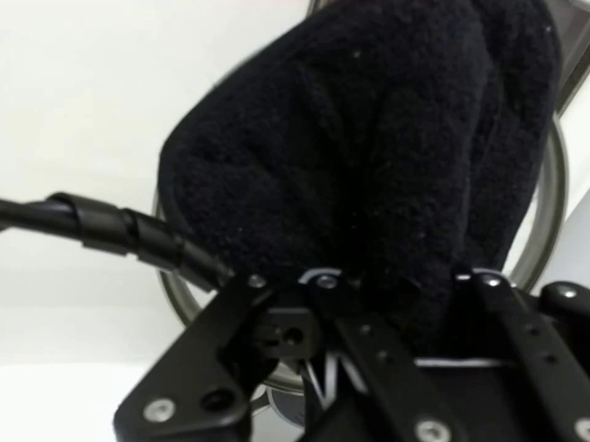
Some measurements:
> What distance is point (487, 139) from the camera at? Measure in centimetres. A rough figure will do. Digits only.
14
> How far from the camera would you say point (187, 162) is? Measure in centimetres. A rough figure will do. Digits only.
14
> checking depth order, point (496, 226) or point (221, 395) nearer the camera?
point (221, 395)
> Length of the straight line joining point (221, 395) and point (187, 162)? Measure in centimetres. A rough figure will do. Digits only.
7
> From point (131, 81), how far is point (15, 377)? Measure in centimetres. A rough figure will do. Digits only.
28
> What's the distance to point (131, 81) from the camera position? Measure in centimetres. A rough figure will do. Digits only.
26
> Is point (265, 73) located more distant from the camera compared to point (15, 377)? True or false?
false
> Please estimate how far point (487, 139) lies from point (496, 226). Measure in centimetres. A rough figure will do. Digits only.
3
